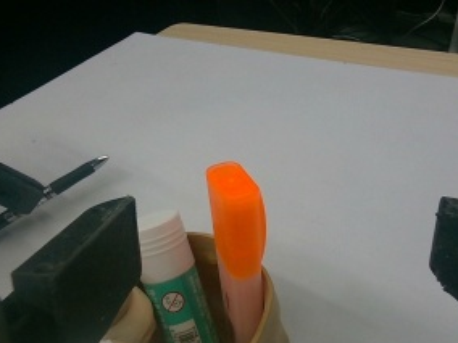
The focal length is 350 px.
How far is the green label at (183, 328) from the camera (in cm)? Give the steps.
Physical size ≈ 2.1 cm
Edges: (165, 335), (210, 318)
Size in the image = √((210 − 165)² + (335 − 318)²) = 48 px
Distance = focal length × physical size ÷ size in the image = 350 × 2.1 ÷ 48 = 15.3 cm
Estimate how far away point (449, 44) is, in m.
1.345
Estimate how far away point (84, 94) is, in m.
0.476
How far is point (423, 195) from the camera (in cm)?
26.1
